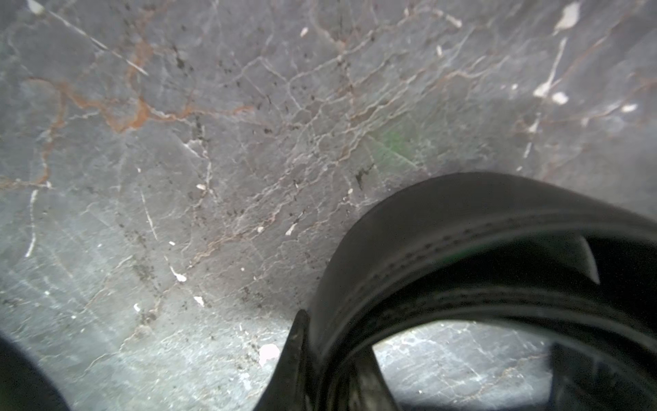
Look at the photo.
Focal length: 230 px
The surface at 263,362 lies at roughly 104 mm from the camera.
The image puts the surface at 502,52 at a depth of 65 mm.
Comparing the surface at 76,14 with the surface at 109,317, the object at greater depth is the surface at 109,317.
